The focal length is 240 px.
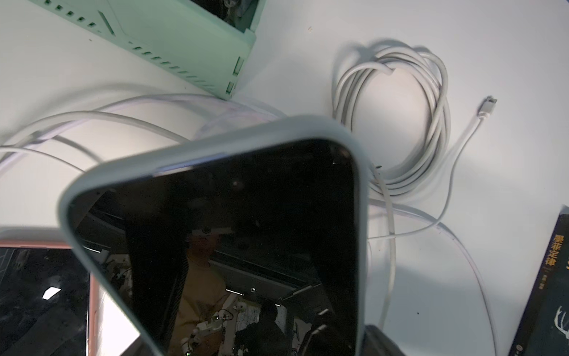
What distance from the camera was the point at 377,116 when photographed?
0.244m

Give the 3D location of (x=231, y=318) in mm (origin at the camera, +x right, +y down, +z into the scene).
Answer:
(-22, 54, 96)

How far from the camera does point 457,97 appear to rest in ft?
0.914

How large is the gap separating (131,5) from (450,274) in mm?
361

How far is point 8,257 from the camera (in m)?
0.147

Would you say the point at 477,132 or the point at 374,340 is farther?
the point at 477,132

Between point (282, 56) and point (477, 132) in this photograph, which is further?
point (477, 132)

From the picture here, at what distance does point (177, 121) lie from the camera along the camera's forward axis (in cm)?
18.1

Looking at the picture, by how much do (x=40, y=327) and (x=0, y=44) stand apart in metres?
0.180

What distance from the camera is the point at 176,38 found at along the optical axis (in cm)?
12.8

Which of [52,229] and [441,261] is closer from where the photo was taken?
[52,229]

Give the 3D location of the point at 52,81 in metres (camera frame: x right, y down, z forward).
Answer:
(-0.159, -0.062, 0.154)

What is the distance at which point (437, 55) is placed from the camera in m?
0.266

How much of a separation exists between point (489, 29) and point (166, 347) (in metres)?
0.393

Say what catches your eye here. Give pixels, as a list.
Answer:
- pale blue-cased phone [240, 245]

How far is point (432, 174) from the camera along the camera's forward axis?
0.273 metres

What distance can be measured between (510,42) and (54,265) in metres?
0.480

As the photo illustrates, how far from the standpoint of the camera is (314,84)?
220 mm
